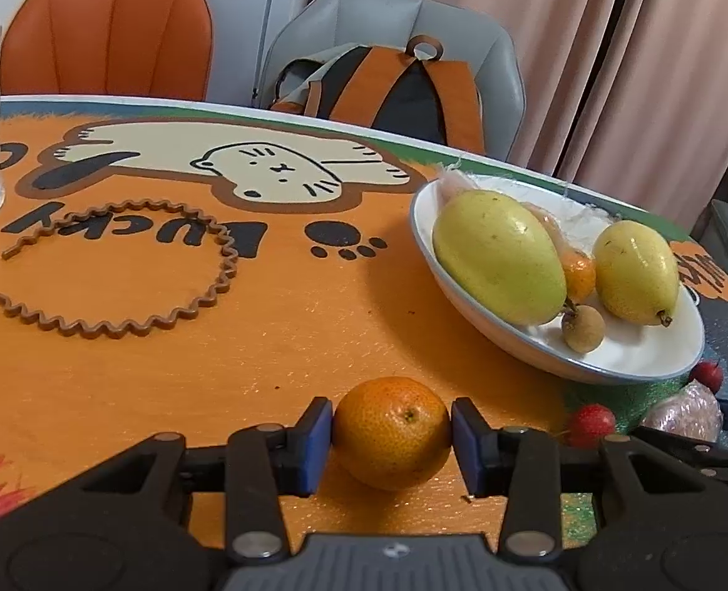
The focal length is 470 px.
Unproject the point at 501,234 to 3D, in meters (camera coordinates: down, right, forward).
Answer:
(-0.030, 0.067, 0.219)

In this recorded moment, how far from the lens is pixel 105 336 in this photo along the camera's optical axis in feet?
0.65

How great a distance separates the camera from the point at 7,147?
32.2 cm

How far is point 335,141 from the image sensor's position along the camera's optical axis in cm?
44.4

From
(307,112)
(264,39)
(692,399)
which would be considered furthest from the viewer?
(264,39)

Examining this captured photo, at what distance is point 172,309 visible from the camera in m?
0.21

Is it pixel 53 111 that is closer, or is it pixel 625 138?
pixel 53 111

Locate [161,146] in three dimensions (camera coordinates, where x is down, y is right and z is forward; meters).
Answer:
(-0.128, -0.177, 0.363)

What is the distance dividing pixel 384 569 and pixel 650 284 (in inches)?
10.46

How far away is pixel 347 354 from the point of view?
0.22 m

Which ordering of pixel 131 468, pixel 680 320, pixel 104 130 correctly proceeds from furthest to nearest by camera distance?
1. pixel 104 130
2. pixel 680 320
3. pixel 131 468

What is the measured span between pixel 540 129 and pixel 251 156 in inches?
55.68

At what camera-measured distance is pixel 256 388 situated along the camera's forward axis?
19.6cm

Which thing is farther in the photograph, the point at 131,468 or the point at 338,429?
the point at 338,429

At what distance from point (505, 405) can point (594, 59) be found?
1601mm

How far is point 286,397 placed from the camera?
196mm

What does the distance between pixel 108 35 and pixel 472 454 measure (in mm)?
1072

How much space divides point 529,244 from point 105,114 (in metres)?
0.43

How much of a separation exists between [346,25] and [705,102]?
1.54 m

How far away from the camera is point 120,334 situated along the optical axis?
19.8 cm

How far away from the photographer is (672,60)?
49.98 inches

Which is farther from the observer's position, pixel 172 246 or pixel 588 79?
pixel 588 79

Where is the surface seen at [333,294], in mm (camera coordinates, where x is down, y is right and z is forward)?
(-1, -17, 257)
